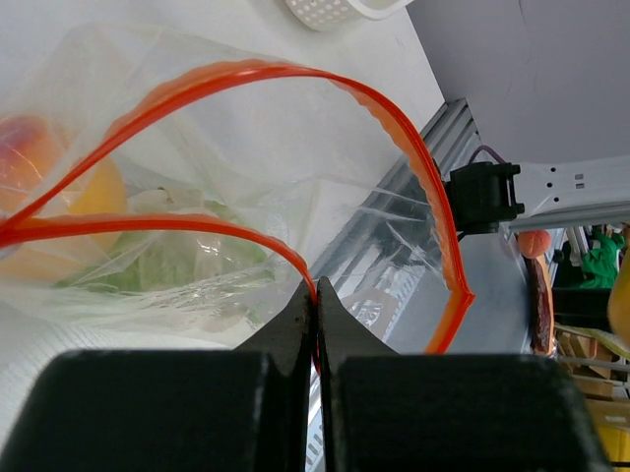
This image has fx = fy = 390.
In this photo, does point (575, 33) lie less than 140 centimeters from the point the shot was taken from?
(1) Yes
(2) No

(1) Yes

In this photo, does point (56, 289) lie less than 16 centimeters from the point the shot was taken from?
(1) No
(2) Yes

(1) No

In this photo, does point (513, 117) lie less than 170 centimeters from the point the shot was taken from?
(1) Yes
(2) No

(1) Yes

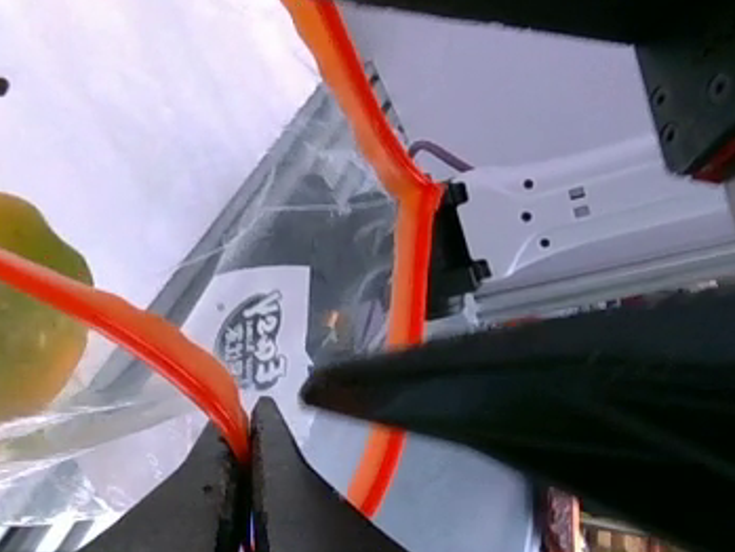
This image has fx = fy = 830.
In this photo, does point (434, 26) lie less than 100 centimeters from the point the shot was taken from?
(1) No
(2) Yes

(2) Yes

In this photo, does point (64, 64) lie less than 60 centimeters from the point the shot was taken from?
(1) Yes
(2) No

(1) Yes

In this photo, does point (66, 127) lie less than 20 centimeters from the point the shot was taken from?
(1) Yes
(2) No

(2) No

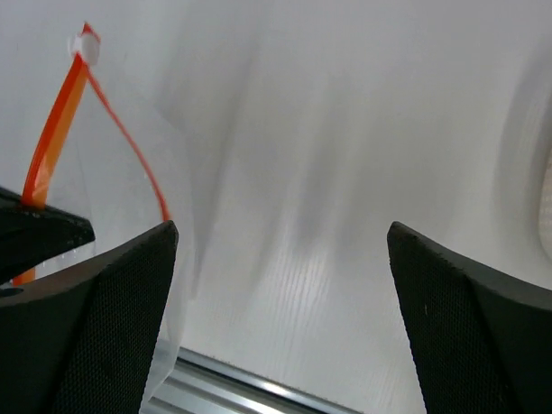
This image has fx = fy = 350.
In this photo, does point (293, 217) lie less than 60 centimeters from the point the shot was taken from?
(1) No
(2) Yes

(2) Yes

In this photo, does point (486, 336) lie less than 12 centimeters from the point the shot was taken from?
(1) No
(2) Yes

(2) Yes

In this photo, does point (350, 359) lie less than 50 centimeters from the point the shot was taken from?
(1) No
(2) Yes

(2) Yes

